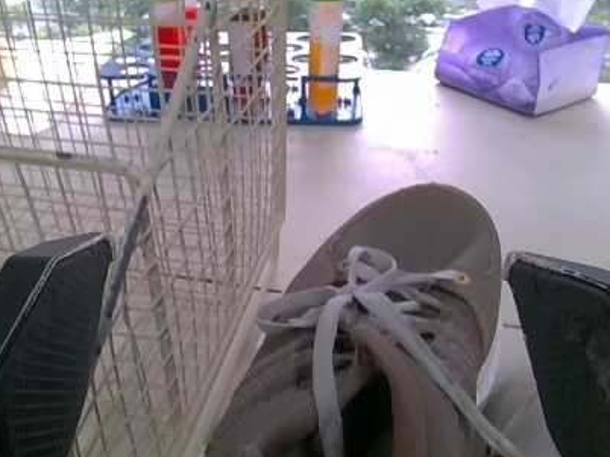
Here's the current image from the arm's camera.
**Question:** am i right that pixel x=14, y=266 is further from camera than pixel x=328, y=55
Return JSON.
**Answer:** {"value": false}

**Question:** am i right that pixel x=503, y=107 is further from camera than pixel x=560, y=422
Return JSON.
**Answer:** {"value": true}

**Question:** am i right that pixel x=568, y=312 is further from camera than pixel x=375, y=117
Return JSON.
**Answer:** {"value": false}

**Question:** Camera-to-pixel x=554, y=96 range? In inches, please. Return JSON.
**Answer:** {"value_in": 23.7}

**Question:** how far between pixel x=375, y=117 and pixel x=560, y=422
In inches, please. Return JSON.
**Answer:** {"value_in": 20.7}

